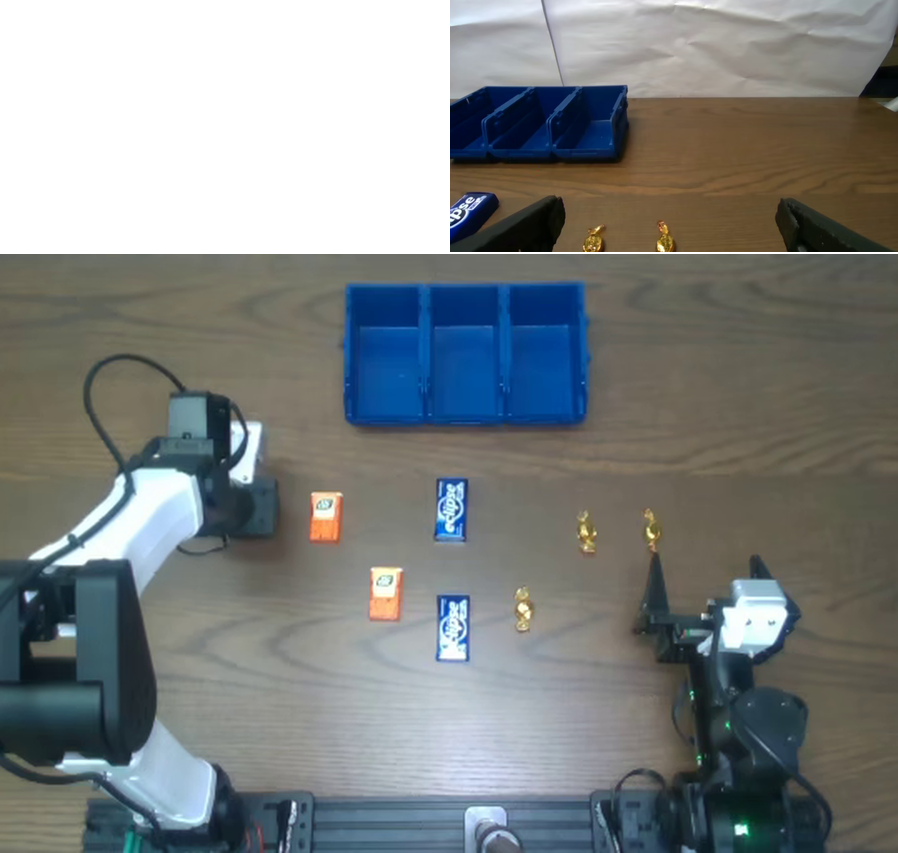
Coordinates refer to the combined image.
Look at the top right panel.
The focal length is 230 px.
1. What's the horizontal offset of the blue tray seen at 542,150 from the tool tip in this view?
left: 20.9 cm
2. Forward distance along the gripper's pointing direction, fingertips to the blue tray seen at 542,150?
22.1 cm
